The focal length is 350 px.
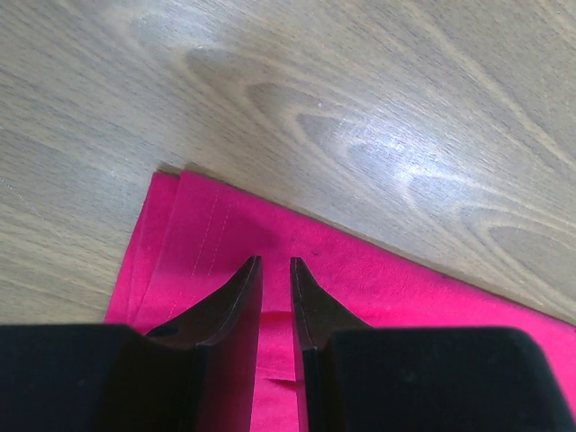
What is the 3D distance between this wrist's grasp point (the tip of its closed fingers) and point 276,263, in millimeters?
20

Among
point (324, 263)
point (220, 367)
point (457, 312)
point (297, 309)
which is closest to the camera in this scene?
point (220, 367)

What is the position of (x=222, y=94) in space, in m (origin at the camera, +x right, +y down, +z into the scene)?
(-0.027, -0.051, 0.142)

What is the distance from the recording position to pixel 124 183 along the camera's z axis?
14.9 cm

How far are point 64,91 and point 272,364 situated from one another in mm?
157

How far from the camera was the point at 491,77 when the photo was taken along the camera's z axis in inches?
6.16

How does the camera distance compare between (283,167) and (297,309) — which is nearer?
(297,309)

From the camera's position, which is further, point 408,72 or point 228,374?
point 408,72

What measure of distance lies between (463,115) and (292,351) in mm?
143

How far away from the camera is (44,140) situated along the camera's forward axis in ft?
0.454

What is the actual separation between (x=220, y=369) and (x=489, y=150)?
0.539 ft

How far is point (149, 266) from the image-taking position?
0.160 meters

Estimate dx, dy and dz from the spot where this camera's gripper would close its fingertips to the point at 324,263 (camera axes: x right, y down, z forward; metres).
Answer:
(0.023, 0.002, 0.024)

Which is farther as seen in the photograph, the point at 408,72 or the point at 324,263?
the point at 324,263

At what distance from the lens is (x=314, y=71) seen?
0.144m

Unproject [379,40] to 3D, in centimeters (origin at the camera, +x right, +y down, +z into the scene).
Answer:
(3.6, -7.4, 14.3)

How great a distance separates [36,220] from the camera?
0.149m

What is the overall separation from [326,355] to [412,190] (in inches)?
5.74

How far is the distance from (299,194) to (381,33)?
0.075m

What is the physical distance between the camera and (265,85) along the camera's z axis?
143mm

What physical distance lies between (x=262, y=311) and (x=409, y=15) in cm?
14.7

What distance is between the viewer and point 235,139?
0.490ft

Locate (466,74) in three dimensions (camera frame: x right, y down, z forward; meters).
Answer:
(0.078, -0.064, 0.154)

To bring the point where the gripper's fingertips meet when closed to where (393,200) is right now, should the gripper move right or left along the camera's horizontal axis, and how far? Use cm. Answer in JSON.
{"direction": "right", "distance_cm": 5.7}

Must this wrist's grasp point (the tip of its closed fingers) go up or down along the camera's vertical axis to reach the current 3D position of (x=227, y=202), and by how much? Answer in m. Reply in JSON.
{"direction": "up", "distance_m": 0.027}

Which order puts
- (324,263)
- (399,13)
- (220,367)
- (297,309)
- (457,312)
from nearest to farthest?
(220,367) → (297,309) → (399,13) → (324,263) → (457,312)

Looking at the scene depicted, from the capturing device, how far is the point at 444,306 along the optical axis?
19.5 cm
